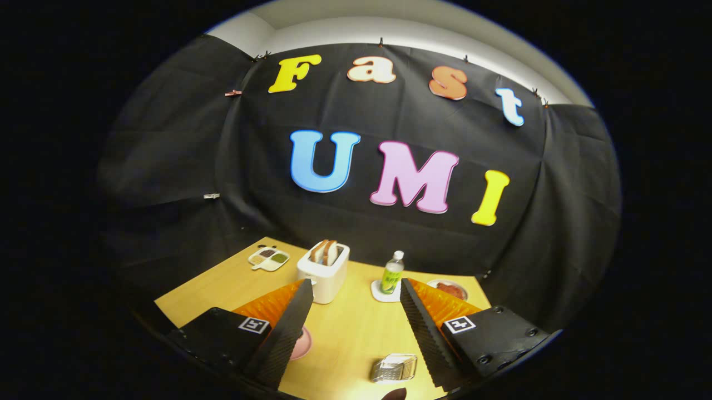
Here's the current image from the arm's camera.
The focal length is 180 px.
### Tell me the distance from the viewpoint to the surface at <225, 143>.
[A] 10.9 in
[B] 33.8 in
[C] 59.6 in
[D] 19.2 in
[B]

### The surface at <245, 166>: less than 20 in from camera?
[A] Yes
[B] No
[B]

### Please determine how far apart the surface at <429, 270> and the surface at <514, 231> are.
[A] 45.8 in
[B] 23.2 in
[B]

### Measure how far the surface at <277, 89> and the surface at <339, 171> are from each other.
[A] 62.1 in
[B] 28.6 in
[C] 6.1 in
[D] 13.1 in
[B]

